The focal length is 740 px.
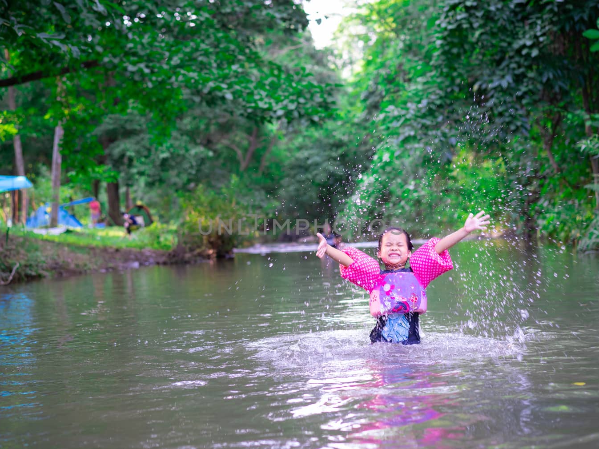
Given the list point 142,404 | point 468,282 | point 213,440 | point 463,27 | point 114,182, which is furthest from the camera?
point 114,182

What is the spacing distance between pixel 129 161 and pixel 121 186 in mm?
1870

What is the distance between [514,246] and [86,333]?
19.4m

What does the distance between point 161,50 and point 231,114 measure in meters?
2.43

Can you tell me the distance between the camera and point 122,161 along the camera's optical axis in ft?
112

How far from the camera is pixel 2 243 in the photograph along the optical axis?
1722 centimetres

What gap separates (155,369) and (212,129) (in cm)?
3474

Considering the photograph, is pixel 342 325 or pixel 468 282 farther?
pixel 468 282

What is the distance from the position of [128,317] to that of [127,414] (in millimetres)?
5491

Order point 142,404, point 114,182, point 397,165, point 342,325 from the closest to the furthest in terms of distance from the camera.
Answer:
point 142,404 < point 342,325 < point 397,165 < point 114,182

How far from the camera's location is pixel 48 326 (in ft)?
30.2

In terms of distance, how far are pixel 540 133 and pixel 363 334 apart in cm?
1478

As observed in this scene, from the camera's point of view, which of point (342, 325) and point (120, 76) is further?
point (120, 76)

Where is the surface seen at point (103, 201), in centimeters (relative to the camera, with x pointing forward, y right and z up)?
(6887, -1819, 217)

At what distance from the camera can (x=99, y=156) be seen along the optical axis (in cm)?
3556

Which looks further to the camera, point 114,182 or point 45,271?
point 114,182

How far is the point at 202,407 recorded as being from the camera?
15.4 feet

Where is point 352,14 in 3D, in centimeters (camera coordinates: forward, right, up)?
(3263, 235, 923)

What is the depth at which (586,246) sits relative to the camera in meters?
17.8

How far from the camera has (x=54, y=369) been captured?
246 inches

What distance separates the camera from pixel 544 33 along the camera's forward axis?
16.0 metres

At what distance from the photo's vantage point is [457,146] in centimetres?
1692

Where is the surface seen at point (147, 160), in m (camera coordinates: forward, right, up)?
(33.31, -6.82, 2.88)
